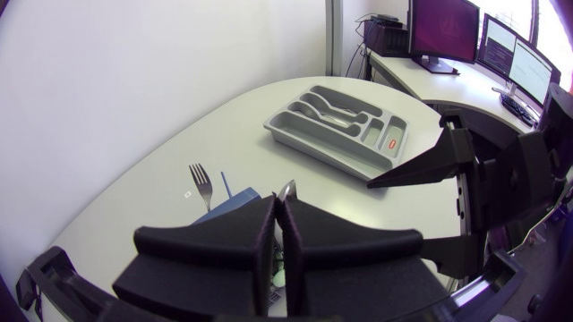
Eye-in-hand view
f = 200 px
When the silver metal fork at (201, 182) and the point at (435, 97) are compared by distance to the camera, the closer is the silver metal fork at (201, 182).
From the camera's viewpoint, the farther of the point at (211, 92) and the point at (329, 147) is the point at (211, 92).
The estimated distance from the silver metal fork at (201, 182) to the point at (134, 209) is 0.331 meters.
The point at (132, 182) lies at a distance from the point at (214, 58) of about 0.509 meters.
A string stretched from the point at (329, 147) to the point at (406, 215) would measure 0.271 meters.
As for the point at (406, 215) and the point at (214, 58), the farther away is the point at (214, 58).
